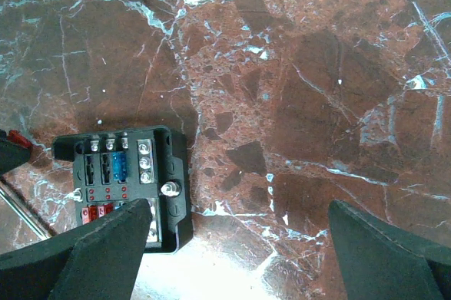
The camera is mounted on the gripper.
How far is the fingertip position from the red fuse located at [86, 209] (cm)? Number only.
11.5
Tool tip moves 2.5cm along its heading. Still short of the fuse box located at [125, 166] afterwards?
Yes
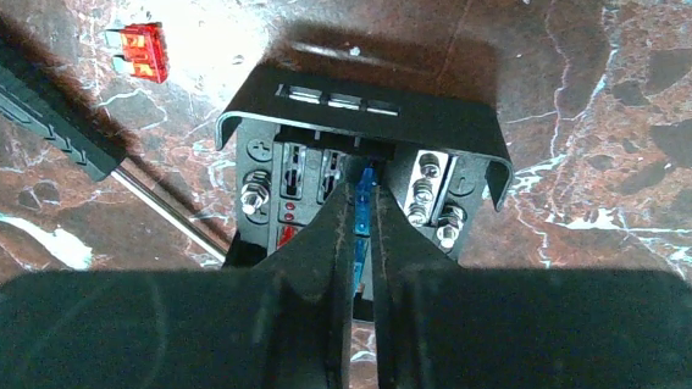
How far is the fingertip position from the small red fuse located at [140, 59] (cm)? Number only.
8.4
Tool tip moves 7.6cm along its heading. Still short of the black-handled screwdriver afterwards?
No
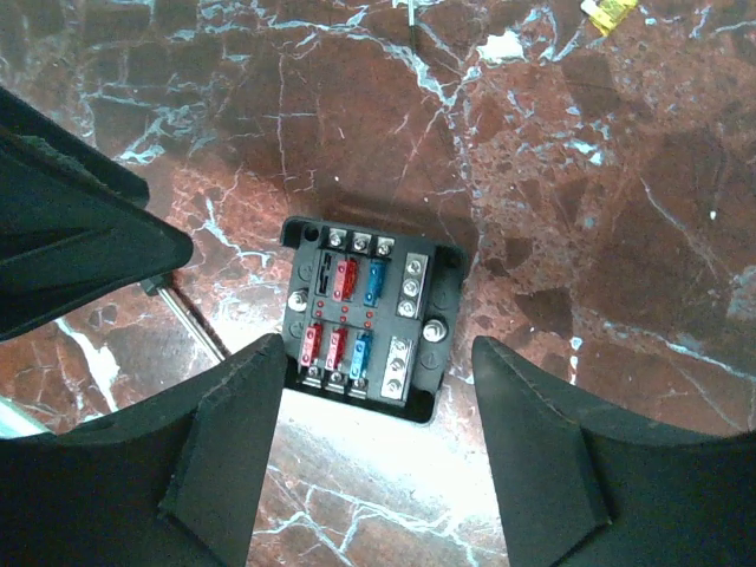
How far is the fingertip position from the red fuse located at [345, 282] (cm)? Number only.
7.2
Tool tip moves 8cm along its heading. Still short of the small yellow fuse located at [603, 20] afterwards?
Yes
